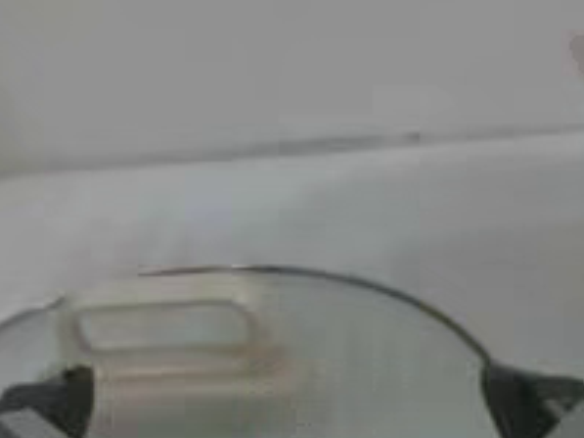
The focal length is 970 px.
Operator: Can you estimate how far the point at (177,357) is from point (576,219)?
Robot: 274 mm.
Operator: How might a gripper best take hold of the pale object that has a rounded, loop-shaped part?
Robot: It should grip the loop-shaped part gently but securely before lifting.
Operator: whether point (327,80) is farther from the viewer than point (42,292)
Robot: Yes.
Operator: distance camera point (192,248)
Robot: 588 mm.
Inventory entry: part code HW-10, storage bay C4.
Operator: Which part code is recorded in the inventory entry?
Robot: HW-10
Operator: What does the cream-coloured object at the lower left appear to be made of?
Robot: Apparently plastic
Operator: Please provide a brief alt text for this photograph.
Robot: Blurry wrist-camera view of a pale looped object
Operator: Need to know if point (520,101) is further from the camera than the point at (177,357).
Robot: Yes.
